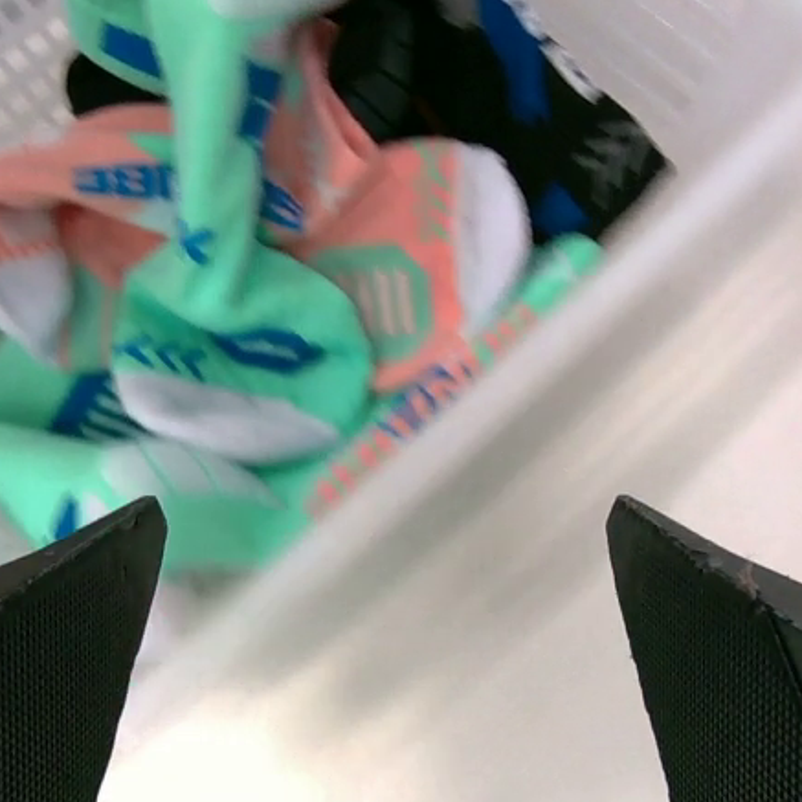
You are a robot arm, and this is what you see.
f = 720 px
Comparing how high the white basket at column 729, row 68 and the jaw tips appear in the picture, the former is higher.
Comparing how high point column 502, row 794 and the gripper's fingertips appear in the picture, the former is lower.
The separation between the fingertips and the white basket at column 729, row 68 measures 22.1 centimetres.
